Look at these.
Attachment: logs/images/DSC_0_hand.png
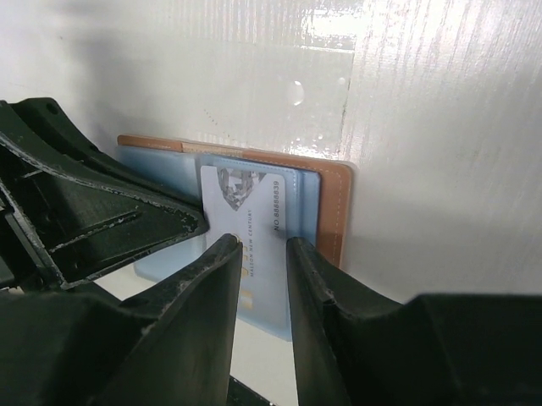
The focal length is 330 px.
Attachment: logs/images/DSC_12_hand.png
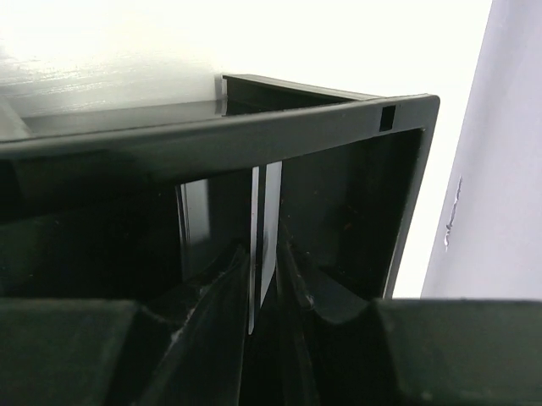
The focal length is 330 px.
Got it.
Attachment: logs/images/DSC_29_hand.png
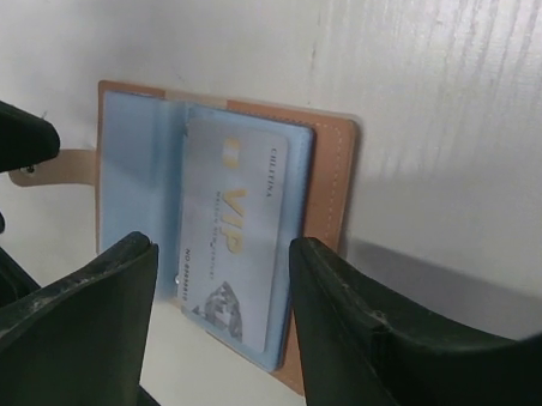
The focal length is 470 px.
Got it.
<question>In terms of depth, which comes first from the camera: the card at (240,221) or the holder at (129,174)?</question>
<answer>the card</answer>
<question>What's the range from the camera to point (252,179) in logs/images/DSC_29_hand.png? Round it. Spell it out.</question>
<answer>eighteen centimetres</answer>
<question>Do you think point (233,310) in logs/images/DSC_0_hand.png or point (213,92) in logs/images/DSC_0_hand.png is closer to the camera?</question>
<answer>point (233,310) in logs/images/DSC_0_hand.png</answer>
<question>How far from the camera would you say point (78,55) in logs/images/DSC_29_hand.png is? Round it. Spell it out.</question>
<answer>twenty-seven centimetres</answer>
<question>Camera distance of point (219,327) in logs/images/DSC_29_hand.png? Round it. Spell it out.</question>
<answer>twenty centimetres</answer>
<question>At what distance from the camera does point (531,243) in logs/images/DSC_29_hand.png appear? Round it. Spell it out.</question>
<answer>thirteen centimetres</answer>
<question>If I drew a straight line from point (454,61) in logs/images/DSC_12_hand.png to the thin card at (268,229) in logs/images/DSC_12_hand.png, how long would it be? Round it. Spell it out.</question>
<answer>twenty-three centimetres</answer>
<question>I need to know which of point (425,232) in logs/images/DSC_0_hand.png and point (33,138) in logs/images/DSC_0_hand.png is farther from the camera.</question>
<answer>point (33,138) in logs/images/DSC_0_hand.png</answer>
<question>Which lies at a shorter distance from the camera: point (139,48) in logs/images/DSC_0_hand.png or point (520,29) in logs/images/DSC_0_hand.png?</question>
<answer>point (520,29) in logs/images/DSC_0_hand.png</answer>
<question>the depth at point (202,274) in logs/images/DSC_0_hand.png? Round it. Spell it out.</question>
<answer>nine centimetres</answer>
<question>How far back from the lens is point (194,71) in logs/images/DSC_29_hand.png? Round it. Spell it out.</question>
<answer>twenty centimetres</answer>
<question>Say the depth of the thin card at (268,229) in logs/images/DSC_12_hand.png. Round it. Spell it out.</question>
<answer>sixteen centimetres</answer>
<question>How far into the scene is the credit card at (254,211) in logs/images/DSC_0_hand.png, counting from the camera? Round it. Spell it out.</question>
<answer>seventeen centimetres</answer>
